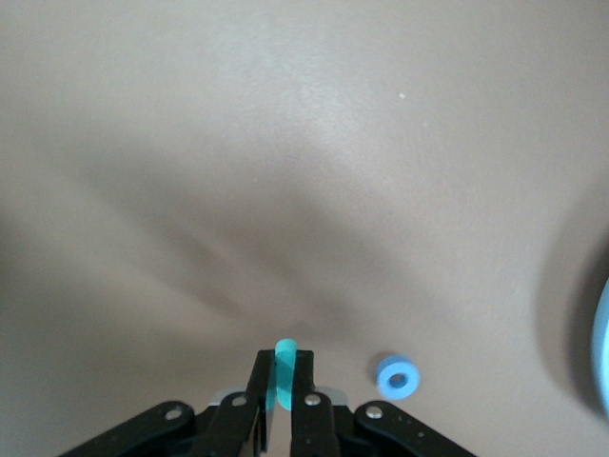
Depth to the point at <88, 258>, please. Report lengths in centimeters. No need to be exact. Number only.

19

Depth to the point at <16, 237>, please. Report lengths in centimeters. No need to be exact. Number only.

19

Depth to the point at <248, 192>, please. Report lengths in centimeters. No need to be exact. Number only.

19

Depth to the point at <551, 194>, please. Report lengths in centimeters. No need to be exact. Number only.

20

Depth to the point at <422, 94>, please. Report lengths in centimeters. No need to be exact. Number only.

18

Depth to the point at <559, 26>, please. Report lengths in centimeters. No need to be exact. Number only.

18

